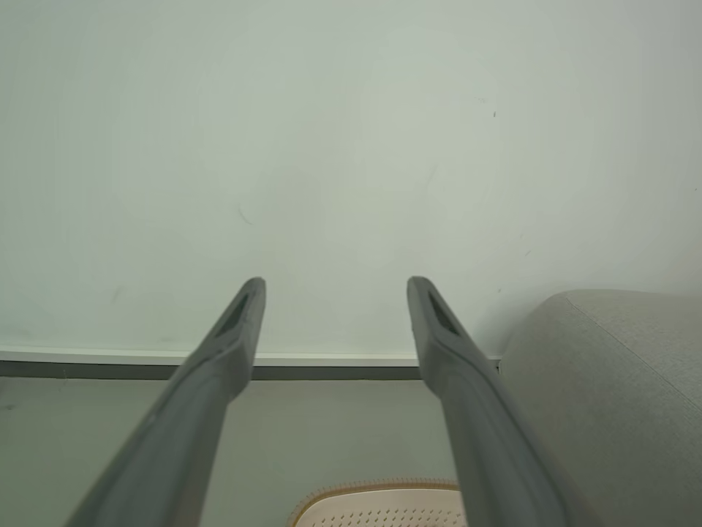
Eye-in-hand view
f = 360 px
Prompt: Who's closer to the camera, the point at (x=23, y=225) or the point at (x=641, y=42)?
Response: The point at (x=23, y=225).

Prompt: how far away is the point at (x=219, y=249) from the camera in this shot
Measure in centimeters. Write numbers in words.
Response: Fifty-seven centimetres.

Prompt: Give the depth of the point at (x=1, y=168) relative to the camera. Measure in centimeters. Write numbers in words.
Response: Forty-four centimetres.

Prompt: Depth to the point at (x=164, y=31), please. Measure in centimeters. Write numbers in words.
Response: Forty-three centimetres.

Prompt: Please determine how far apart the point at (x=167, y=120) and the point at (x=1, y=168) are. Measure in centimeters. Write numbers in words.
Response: Twenty-four centimetres.

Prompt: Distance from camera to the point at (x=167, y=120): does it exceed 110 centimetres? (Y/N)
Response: N.

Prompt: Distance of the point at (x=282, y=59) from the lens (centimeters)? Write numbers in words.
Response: Forty-eight centimetres.

